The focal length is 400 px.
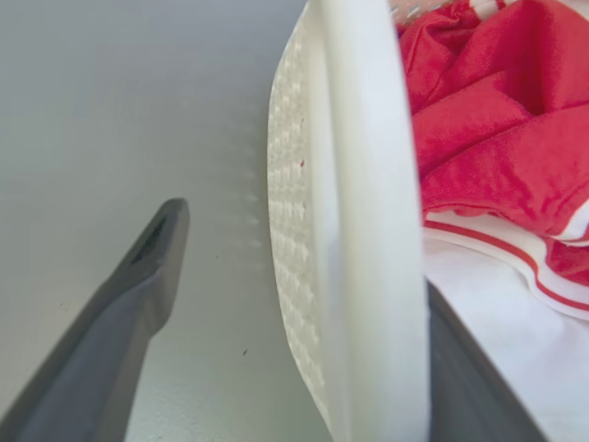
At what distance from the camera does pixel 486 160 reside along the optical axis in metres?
0.158

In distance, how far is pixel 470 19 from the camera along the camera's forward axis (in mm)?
171

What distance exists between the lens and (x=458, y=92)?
0.165 m

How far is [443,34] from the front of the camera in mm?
173

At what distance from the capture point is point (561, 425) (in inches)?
6.92

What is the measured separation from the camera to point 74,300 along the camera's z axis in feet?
0.602

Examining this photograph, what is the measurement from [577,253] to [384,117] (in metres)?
0.161

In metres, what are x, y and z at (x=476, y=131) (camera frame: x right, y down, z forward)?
(0.071, -0.035, 0.161)

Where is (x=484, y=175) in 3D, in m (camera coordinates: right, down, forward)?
(0.072, -0.018, 0.160)

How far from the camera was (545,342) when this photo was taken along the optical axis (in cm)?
17.8

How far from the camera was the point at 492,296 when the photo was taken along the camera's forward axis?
0.170 m

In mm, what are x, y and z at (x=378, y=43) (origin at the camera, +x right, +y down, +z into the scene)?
(11, -24, 53)

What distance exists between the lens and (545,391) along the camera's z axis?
0.580 feet
